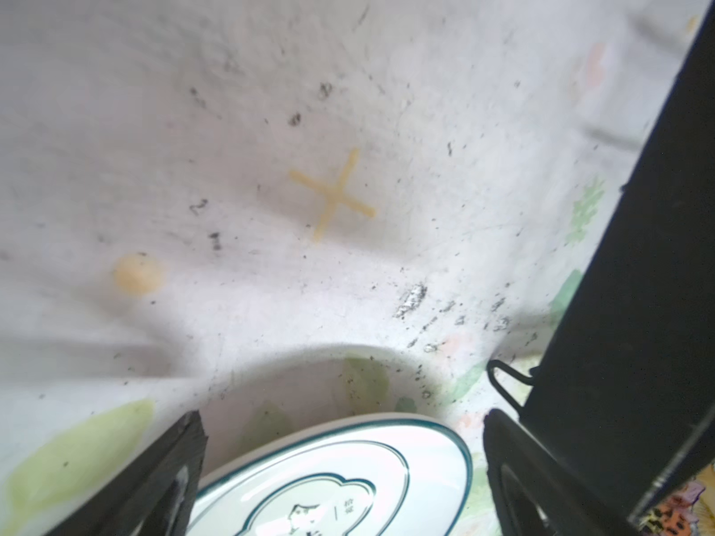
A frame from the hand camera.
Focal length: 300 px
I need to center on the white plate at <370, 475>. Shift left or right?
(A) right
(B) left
A
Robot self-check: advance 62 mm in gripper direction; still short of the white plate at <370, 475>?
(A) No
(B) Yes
A
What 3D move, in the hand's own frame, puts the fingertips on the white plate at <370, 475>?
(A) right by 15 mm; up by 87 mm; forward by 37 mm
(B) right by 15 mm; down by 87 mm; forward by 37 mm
B
